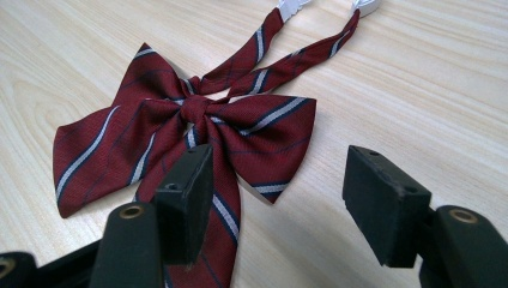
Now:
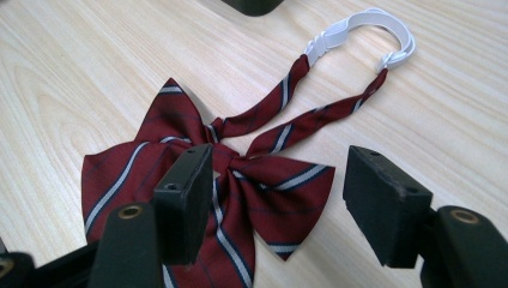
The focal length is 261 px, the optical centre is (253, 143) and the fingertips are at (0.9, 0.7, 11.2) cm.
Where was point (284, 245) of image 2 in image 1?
[270, 185]
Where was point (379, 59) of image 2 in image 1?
[350, 7]
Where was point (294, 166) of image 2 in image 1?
[272, 101]
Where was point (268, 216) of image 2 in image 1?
[251, 157]
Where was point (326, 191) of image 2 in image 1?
[310, 122]
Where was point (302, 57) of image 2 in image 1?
[274, 10]
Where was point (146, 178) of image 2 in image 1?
[121, 135]
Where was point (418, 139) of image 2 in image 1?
[400, 73]
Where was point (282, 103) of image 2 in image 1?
[257, 54]
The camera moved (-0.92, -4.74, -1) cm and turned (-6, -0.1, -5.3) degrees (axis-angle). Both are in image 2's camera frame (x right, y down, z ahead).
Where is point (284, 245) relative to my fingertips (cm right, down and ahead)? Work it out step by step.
Same point in image 1: (270, 185)
Lens distortion: small
Without the rotation = (270, 185) rotated by (6, 0.1, 5.3) degrees = (268, 159)
Shift in y = 159 − 245 = -86 px
Pixels from centre = 159 − 143 = 16 px
Depth = (focal length × move down − pixels from centre × move ahead) ÷ shift = (261 × (-4.74) − 16 × (-1)) ÷ (-86) = (-1237.14 − (-16)) ÷ (-86) = -1221.14 ÷ (-86) = 14.2 cm
Right of the camera = (x − centre x) × depth ÷ focal length = (284 − 253) × 14.2 ÷ 261 = 1.7 cm
Down from the camera = (y − centre y) × depth ÷ focal length = (245 − 143) × 14.2 ÷ 261 = 5.5 cm
From the fingertips = (right, down, depth) − fingertips = (1.7, 5.5, 14.2) − (0.9, 0.7, 11.2) = (0.8, 4.8, 3.0) cm
Between the fingers? no
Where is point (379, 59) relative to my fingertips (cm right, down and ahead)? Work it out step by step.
Same point in image 1: (350, 7)
Lens distortion: small
Without the rotation = (350, 7) rotated by (6, 0.1, 5.3) degrees = (371, -19)
Shift in y = -19 − 59 = -78 px
Pixels from centre = -19 − 143 = -162 px
Depth = (focal length × move down − pixels from centre × move ahead) ÷ shift = (261 × (-4.74) − (-162) × (-1)) ÷ (-78) = (-1237.14 − 162) ÷ (-78) = -1399.14 ÷ (-78) = 17.9 cm
Right of the camera = (x − centre x) × depth ÷ focal length = (379 − 253) × 17.9 ÷ 261 = 8.6 cm
Down from the camera = (y − centre y) × depth ÷ focal length = (59 − 143) × 17.9 ÷ 261 = -5.8 cm
From the fingertips = (right, down, depth) − fingertips = (8.6, -5.8, 17.9) − (0.9, 0.7, 11.2) = (7.7, -6.5, 6.7) cm
Between the fingers? no
